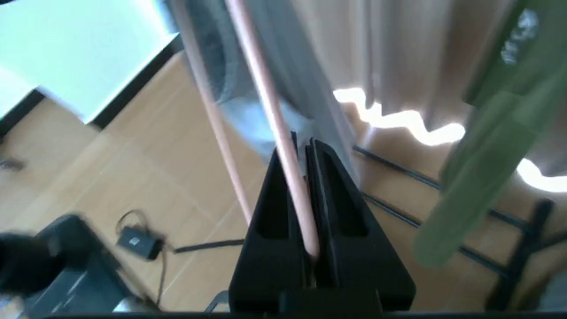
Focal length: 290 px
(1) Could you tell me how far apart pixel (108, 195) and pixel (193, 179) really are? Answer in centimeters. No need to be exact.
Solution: 56 cm
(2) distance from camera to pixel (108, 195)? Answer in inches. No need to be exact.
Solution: 62 in
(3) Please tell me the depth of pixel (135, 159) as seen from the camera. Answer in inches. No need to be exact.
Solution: 64 in
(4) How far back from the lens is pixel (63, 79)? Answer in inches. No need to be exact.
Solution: 63 in
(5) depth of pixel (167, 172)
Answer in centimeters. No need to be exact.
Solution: 150 cm
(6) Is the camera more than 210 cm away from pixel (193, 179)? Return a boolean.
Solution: false
